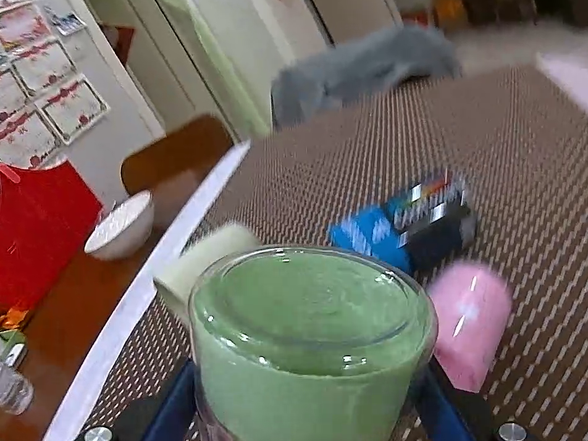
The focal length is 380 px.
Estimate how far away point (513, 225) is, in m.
0.29
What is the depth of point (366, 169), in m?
0.48
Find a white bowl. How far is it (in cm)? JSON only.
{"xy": [122, 233], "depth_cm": 60.7}
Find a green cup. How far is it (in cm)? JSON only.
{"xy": [310, 344], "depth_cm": 7.9}
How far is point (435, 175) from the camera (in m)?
0.29
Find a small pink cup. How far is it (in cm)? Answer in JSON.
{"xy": [472, 300], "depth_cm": 20.2}
